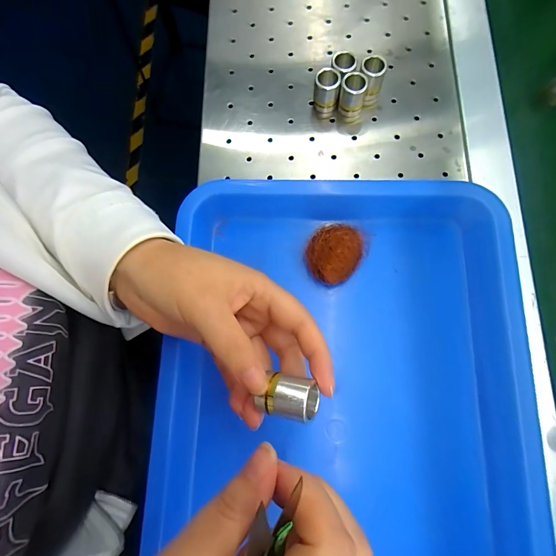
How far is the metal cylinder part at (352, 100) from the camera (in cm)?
30.4
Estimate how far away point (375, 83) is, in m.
0.296
